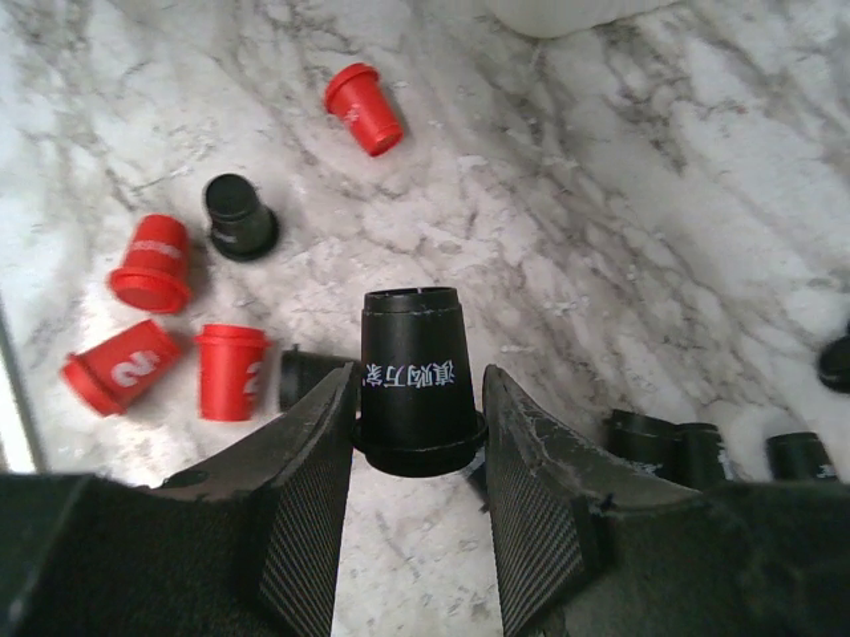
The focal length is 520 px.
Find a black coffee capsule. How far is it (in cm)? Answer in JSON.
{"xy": [420, 427], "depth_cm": 12.2}
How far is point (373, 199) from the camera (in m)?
0.297
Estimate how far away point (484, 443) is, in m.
0.134
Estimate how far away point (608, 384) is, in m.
0.281
